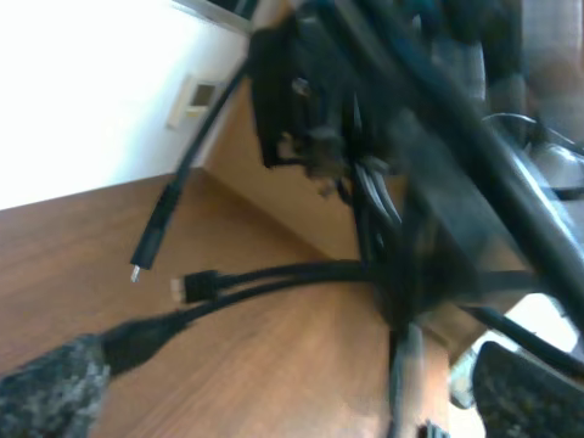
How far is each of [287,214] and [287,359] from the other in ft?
1.569

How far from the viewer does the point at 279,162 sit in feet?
0.675

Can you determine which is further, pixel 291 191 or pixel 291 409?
pixel 291 191

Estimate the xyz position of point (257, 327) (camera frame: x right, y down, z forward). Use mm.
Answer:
(-59, 186, 674)

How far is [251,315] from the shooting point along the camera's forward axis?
69.2 cm

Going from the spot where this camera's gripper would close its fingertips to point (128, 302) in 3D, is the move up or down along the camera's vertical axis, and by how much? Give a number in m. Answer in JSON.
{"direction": "down", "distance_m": 0.089}

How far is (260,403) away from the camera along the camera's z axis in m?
0.548

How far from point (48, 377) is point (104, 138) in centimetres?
71.5

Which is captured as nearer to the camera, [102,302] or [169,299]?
[102,302]

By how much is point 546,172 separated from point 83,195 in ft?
2.410

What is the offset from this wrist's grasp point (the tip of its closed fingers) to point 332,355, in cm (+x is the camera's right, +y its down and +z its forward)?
(7.3, 21.3, 61.5)

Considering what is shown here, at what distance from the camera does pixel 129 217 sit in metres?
0.751

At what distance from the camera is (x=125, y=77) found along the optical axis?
663mm

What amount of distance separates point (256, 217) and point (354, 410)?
535mm

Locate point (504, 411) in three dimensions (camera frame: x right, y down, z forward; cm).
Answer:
(4.6, 4.2, 8.4)

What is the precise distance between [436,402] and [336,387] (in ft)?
0.777

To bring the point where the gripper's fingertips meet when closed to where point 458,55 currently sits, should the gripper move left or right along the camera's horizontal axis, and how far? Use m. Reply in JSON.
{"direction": "right", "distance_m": 0.079}

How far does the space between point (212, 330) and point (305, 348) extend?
0.570 feet

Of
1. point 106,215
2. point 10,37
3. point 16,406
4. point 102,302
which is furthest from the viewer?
point 106,215

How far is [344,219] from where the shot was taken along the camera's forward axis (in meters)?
1.008

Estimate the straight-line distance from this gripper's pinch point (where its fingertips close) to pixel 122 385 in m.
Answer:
0.456

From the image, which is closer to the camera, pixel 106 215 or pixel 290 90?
pixel 290 90

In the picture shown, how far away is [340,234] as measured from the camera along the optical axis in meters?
1.021

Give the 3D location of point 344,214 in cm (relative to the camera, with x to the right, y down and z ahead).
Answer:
(13.5, -1.1, 100.6)

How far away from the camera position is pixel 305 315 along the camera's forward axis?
77.3 cm

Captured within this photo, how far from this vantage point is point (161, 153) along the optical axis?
0.893 m

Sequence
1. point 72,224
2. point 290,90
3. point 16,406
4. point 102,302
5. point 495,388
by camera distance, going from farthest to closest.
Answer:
point 72,224, point 102,302, point 290,90, point 495,388, point 16,406
